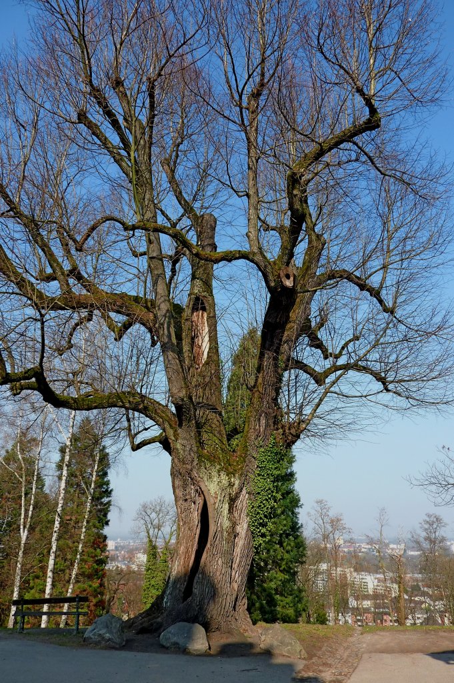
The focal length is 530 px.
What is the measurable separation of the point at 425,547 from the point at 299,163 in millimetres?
30784

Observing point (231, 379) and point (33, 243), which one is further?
point (231, 379)

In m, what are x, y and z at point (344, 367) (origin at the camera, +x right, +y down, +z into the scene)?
(2.36, 0.52, 10.59)

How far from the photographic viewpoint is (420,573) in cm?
3109

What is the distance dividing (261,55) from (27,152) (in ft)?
14.1

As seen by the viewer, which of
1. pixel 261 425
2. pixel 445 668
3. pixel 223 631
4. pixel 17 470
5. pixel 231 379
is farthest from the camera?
pixel 17 470

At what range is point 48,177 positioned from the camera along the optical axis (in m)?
9.52

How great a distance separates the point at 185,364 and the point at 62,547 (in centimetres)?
2020

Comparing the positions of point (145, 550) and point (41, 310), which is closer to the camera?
point (41, 310)

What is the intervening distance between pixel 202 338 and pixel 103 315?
6.98 feet

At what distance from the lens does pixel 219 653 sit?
786cm

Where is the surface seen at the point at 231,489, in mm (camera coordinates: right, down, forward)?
(84, 2677, 9500)

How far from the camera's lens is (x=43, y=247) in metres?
9.40

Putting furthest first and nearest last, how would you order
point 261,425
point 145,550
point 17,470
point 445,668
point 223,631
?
point 145,550 → point 17,470 → point 261,425 → point 223,631 → point 445,668

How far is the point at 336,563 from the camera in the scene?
105 ft

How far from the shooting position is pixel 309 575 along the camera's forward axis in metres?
27.8

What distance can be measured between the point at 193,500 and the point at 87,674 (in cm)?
350

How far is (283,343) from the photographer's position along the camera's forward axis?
10.4 metres

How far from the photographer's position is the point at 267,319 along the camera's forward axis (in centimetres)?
937

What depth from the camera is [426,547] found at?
3225 centimetres

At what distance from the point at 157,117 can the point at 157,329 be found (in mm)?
4593

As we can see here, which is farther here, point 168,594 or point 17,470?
point 17,470

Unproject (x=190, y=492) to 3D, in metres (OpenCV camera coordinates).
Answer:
(-0.66, 2.72, 9.48)
